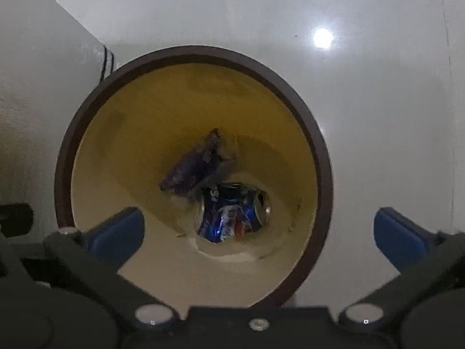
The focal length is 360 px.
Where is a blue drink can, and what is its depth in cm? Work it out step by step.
Position in the image: (231, 208)
Edges: (198, 217), (268, 202)
Size in the image = √((268 − 198)² + (217 − 202)²) = 72 px
Physical size ≈ 10.1 cm
Depth = focal length × physical size / size in the image = 360 × 10.1 / 72 = 50.5 cm
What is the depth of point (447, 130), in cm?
52.5
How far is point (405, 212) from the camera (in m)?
0.504
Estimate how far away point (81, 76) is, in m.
0.525
